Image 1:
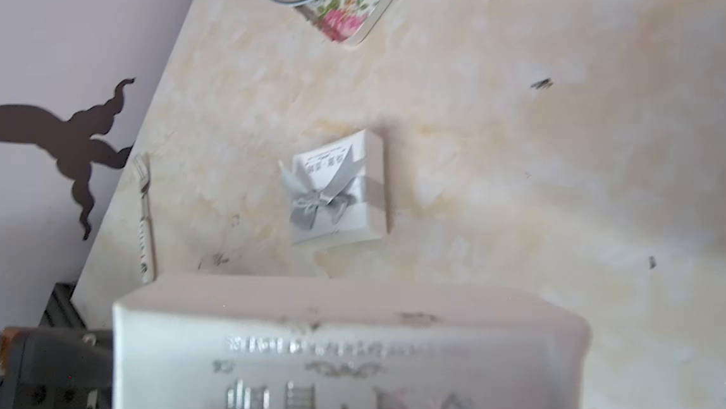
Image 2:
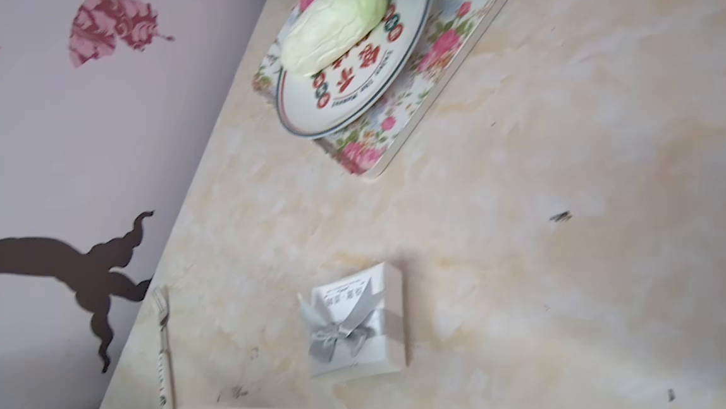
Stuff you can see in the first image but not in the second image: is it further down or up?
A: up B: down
B
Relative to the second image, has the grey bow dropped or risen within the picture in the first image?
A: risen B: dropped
A
